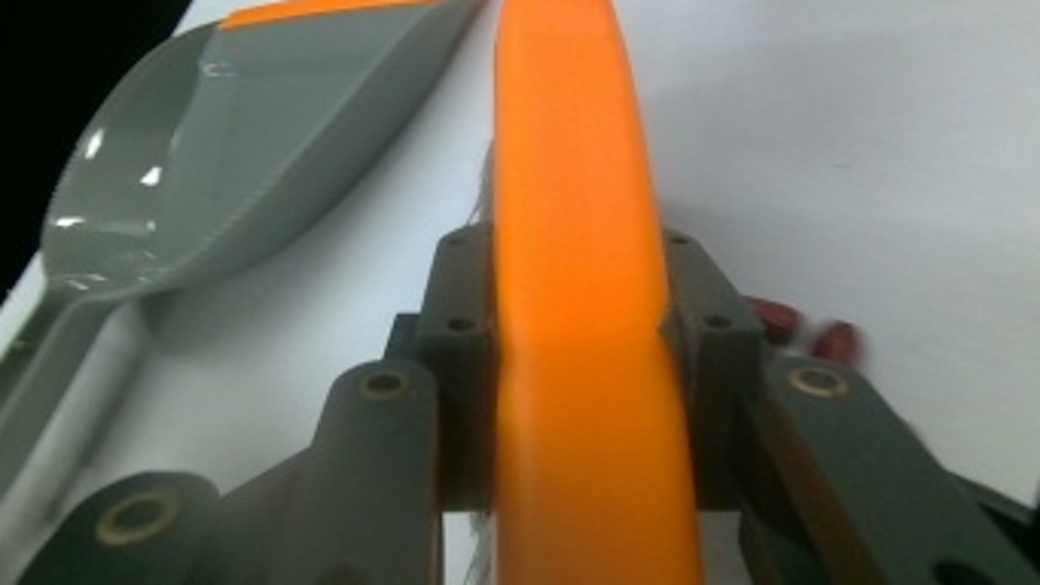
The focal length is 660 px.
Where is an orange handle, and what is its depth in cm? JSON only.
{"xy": [599, 540], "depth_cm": 6.7}
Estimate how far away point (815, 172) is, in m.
0.127
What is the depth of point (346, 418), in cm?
6.6
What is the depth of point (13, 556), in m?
0.226
